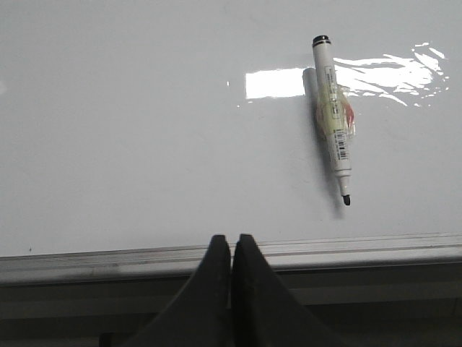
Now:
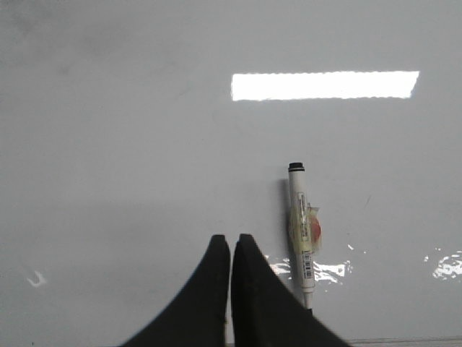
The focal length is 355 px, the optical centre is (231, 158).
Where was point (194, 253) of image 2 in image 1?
[209, 146]
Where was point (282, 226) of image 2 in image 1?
[308, 115]
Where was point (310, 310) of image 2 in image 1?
[348, 197]
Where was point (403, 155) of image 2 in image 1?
[444, 36]
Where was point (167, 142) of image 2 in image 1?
[175, 35]
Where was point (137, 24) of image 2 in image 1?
out of view
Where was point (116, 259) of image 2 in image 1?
[123, 155]
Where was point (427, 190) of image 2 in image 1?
out of view
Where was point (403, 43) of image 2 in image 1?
out of view
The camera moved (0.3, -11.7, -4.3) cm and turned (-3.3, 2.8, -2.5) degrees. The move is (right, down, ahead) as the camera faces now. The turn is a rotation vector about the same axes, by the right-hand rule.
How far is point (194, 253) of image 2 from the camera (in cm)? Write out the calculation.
In image 1: (209, 146)
Lens distortion: small
With the camera's turn undone = (209, 146) rotated by (3.3, -2.8, 2.5) degrees = (192, 124)
Shift in y = 124 - 253 = -129 px
Pixels from centre = 124 - 158 = -34 px
Depth = (focal length * move down - pixels from centre * move ahead) / shift = (355 * (-11.7) - (-34) * (-4.3)) / (-129) = (-4153.5 - 146.2) / (-129) = -4299.7 / (-129) = 33.3 cm
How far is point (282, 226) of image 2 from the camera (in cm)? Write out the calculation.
In image 1: (308, 115)
Lens distortion: small
With the camera's turn undone = (308, 115) rotated by (3.3, -2.8, 2.5) degrees = (293, 98)
Shift in y = 98 - 226 = -128 px
Pixels from centre = 98 - 158 = -60 px
Depth = (focal length * move down - pixels from centre * move ahead) / shift = (355 * (-11.7) - (-60) * (-4.3)) / (-128) = (-4153.5 - 258) / (-128) = -4411.5 / (-128) = 34.5 cm
